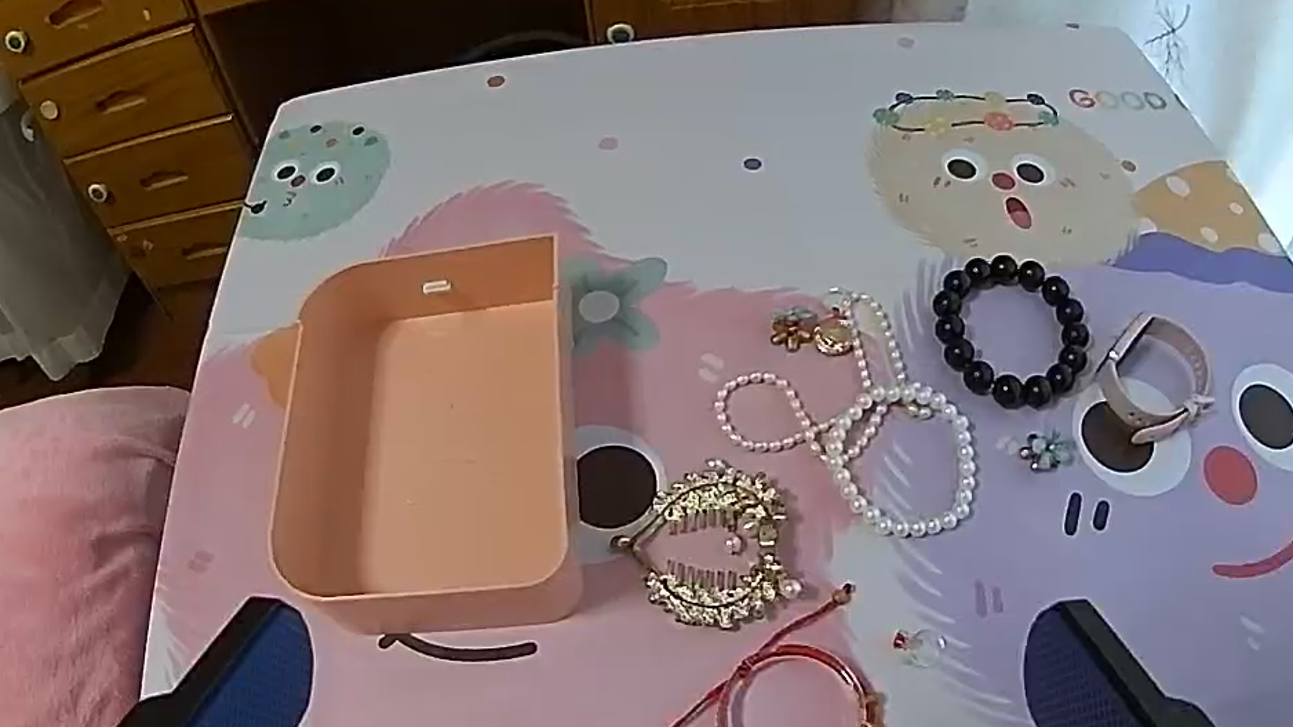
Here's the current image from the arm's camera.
If the gold brooch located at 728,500 and the peach box located at 422,500 were each laid flat in a case, which would need the longer case, the gold brooch or the peach box located at 422,500? -> The peach box
Would making a life-size cutout of the peach box located at 422,500 as large as the gold brooch really is require scaling it down? -> Yes
